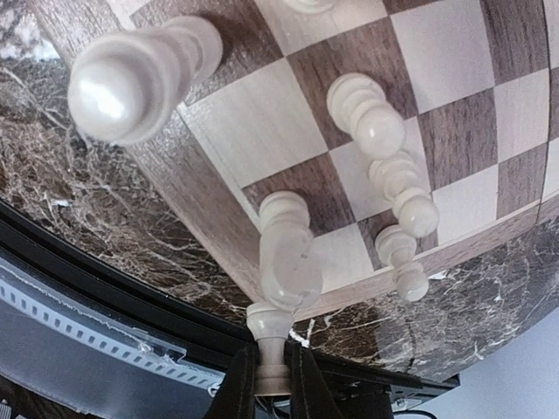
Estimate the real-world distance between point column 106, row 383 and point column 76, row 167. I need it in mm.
approx. 293 millimeters
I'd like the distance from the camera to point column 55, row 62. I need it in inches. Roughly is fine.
approx. 3 inches
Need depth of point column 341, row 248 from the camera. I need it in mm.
approx. 111 millimeters
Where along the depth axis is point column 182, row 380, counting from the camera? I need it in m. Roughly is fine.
approx. 0.25 meters
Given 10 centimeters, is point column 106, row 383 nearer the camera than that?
no
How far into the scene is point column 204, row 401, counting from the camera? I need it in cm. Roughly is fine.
approx. 29 centimeters
